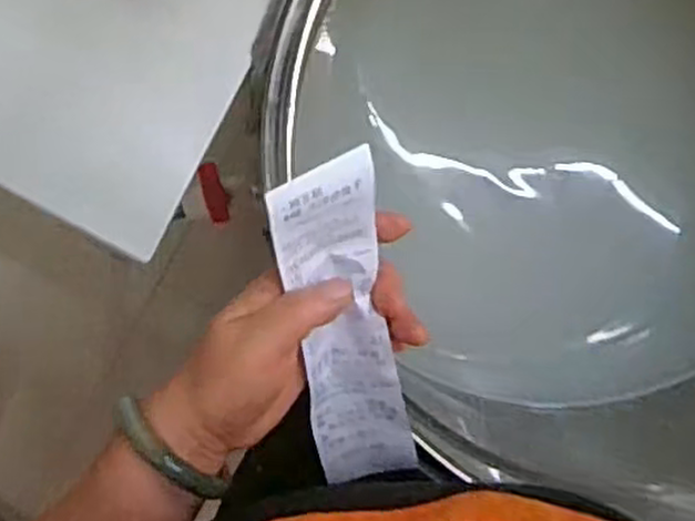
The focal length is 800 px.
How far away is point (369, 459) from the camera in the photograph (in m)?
0.504

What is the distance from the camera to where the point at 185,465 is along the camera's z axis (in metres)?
0.408

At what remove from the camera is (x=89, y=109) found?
1.817 ft

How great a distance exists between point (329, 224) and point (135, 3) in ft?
0.859

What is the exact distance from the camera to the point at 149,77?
55.2 centimetres

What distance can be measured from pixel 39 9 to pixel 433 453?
1.348ft

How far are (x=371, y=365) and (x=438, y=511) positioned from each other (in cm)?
11.7

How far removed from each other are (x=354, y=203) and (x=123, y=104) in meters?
0.248

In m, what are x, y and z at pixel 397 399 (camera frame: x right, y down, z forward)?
(0.023, 0.075, 0.476)

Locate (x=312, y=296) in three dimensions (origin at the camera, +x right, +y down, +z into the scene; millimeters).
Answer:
(-18, 16, 387)

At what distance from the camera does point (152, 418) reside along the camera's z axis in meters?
0.404

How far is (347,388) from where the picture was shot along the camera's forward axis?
0.469 meters

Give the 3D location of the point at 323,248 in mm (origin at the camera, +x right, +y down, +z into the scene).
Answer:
(-14, -6, 407)

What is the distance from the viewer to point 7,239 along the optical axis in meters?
1.353

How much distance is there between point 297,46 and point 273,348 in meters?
0.227

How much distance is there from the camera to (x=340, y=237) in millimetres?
407

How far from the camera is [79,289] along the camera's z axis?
1370 mm
